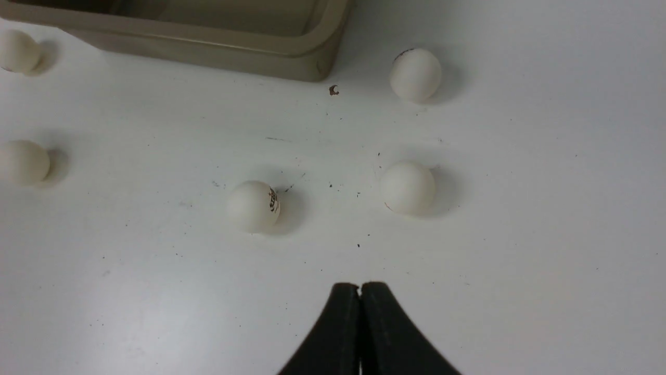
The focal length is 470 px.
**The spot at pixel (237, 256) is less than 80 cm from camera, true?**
Yep.

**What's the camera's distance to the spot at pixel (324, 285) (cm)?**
35.1 cm.

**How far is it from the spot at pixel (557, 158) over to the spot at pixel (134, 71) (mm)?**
377 mm.

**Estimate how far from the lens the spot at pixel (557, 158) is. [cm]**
35.0 cm.

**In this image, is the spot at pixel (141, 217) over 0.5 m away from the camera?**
Nope.

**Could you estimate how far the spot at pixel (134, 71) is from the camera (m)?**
0.445 m.

